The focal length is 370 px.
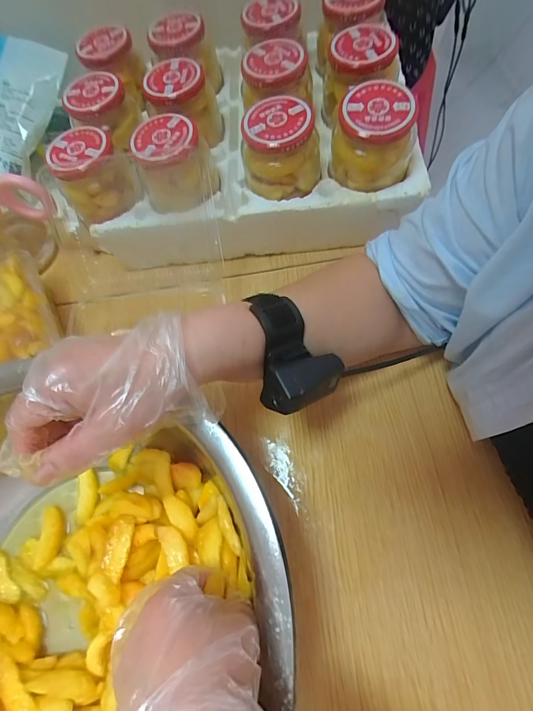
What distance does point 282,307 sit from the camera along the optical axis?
0.294 m

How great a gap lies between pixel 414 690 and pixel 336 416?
222 mm

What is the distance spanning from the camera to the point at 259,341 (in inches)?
10.82

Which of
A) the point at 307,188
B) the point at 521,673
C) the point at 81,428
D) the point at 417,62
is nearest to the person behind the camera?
the point at 81,428

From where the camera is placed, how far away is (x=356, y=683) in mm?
297

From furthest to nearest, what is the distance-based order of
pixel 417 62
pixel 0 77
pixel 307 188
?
pixel 417 62, pixel 0 77, pixel 307 188

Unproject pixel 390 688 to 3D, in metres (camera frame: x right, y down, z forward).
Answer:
(0.098, 0.263, 0.291)

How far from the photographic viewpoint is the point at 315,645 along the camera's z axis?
0.310 metres

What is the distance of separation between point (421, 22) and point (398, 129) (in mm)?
700

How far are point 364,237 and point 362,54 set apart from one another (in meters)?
0.178

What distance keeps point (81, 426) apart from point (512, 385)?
29.3 centimetres

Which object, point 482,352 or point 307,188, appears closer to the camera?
point 482,352

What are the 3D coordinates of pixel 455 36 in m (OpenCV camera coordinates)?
(0.450, -0.757, 0.878)

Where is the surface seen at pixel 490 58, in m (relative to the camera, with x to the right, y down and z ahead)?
(0.604, -0.802, 0.997)

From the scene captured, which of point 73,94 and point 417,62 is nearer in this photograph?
point 73,94

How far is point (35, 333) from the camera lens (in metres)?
0.387

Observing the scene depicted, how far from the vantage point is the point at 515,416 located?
267 millimetres

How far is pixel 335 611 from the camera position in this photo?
0.315m

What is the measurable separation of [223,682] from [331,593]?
17.6 centimetres

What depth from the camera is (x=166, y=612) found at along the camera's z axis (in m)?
0.205

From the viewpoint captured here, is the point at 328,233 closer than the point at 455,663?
No

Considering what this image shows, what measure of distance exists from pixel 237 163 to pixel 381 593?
47.0cm

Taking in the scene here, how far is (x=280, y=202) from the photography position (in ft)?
1.308
